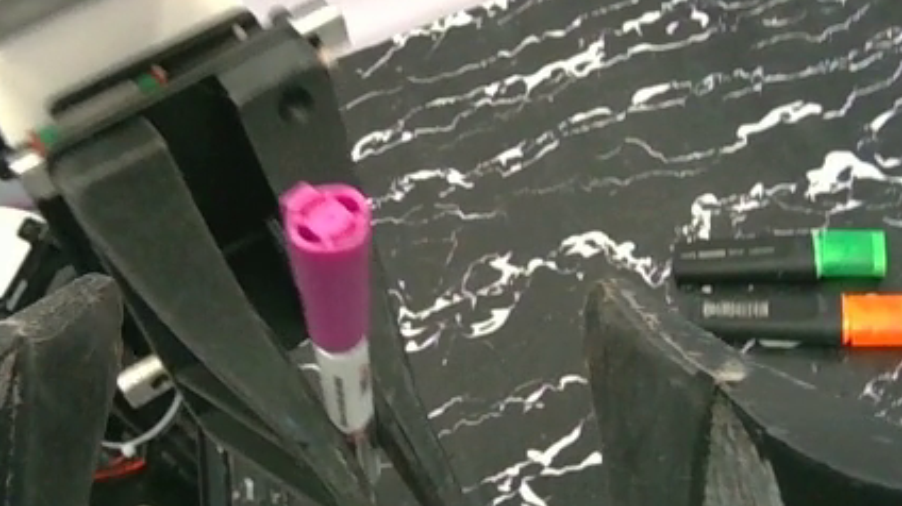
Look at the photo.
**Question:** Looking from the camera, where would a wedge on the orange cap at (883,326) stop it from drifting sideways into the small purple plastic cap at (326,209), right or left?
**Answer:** left

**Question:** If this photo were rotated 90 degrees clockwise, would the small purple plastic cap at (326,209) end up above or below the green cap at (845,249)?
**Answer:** above

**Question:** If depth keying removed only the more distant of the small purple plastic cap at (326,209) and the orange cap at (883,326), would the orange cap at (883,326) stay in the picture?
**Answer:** no

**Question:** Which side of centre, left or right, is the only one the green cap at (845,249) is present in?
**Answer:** right

